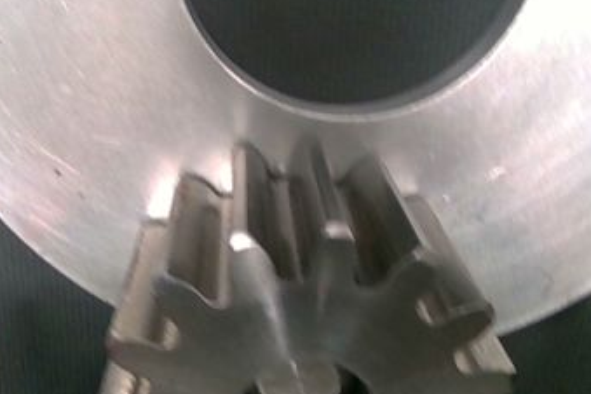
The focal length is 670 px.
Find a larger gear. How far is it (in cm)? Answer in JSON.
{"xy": [309, 361], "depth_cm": 7.9}
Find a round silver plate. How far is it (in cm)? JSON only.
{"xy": [65, 77], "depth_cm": 10.0}
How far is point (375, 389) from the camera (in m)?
0.08
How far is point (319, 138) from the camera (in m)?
0.10
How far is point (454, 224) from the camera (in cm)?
10.8
